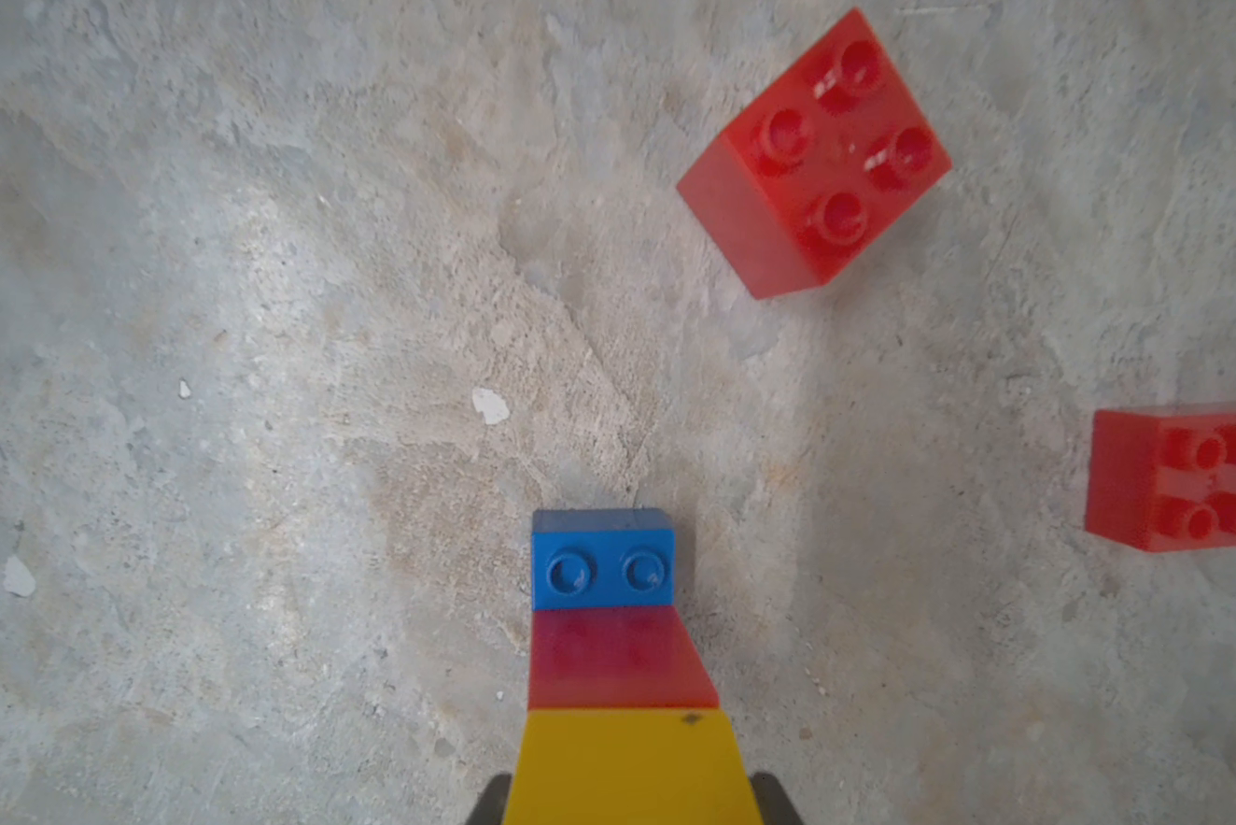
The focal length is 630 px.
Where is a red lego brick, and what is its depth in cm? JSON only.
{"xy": [828, 156], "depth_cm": 9.9}
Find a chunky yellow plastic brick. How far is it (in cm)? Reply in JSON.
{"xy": [660, 817], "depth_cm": 7.6}
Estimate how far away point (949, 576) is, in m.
0.156
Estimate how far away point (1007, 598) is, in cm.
16.0
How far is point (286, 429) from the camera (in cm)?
13.3
